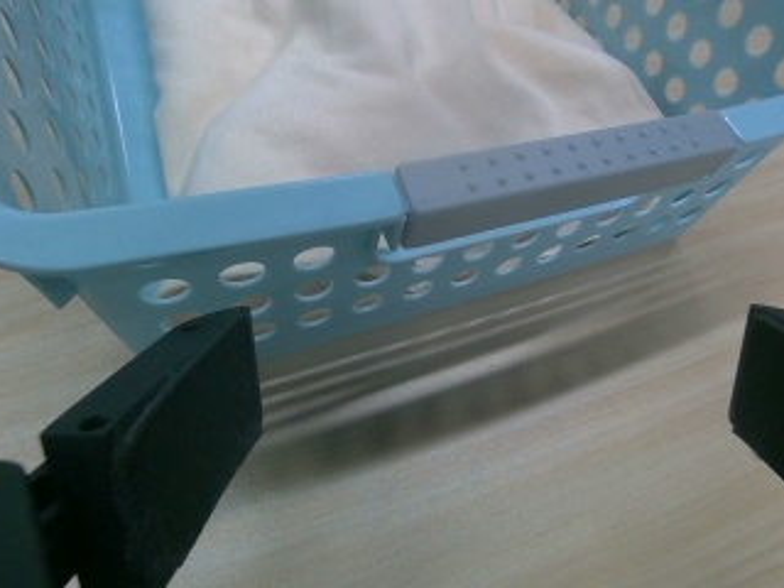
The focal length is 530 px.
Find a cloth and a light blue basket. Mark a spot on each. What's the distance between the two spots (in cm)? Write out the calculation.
Cloth: at (317, 89), depth ≈ 16.7 cm
Light blue basket: at (344, 253), depth ≈ 12.0 cm
Offset in the image plane ≈ 5.8 cm
Depth offset = 16.7 − 12.0 = 4.7 cm
Straight-line distance = √(offset in the image plane² + depth offset²) = √(5.8² + 4.7²) = 7.5 cm
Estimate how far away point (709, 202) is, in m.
0.187
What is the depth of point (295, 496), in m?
0.143
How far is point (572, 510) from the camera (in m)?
0.155
